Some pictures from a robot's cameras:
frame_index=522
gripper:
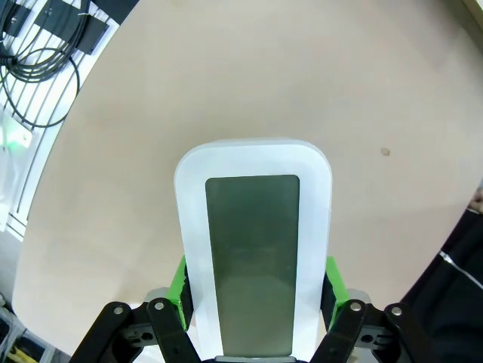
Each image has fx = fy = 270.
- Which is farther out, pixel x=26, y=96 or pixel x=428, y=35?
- Pixel x=26, y=96.
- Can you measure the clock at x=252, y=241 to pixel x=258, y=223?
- 0.3 inches.
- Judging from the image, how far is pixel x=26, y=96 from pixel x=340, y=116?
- 20.7 inches.
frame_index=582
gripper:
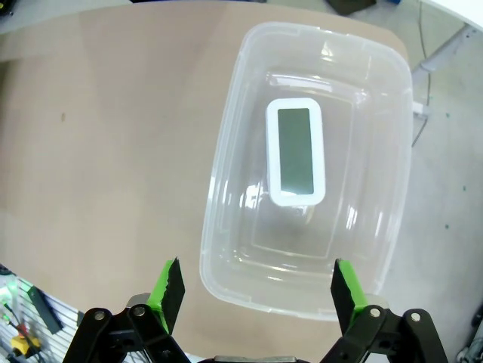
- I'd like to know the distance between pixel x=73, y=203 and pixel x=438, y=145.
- 58.8 inches.
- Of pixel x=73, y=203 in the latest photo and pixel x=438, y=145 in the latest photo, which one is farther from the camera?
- Pixel x=438, y=145 in the latest photo.
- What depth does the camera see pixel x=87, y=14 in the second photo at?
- 16.9 inches.
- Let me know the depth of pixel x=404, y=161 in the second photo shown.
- 10.9 inches.
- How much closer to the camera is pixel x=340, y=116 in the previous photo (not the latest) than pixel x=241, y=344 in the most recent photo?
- 3.2 inches.
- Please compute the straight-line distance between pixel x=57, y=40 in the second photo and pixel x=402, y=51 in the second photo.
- 26.7 inches.
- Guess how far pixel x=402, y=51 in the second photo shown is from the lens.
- 14.2 inches.
